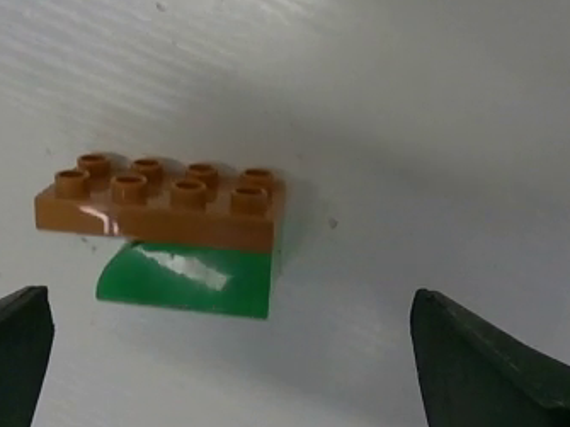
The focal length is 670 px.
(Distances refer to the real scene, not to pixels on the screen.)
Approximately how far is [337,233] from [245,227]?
0.04 m

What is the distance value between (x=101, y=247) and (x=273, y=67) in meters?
0.08

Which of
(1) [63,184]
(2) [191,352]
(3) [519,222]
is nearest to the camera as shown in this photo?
(1) [63,184]

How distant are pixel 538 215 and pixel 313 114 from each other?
0.228 feet

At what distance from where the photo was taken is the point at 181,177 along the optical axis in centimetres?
19.2

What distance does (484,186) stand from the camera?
0.623ft

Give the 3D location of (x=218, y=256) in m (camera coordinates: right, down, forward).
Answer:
(-0.017, 0.011, 0.171)

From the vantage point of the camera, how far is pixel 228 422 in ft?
0.74

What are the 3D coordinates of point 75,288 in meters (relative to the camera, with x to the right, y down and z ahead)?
(-0.068, 0.024, 0.213)

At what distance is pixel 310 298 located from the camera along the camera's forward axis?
20.7cm

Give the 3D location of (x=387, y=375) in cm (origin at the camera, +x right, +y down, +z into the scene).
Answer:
(3.2, 5.2, 21.4)

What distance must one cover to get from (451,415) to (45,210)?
112 mm

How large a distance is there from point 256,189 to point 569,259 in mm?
94

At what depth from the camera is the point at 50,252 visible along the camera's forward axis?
210 millimetres

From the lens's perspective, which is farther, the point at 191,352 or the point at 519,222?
the point at 191,352

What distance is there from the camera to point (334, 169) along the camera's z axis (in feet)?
0.63

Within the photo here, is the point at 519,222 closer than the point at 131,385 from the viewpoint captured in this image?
Yes

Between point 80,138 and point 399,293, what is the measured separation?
0.11 m

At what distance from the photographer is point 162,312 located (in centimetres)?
21.4

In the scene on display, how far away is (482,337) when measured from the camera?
0.365 feet

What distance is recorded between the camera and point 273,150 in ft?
0.63

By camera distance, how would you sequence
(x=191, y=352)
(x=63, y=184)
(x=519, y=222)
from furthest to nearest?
(x=191, y=352) → (x=519, y=222) → (x=63, y=184)

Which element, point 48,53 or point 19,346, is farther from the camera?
point 48,53
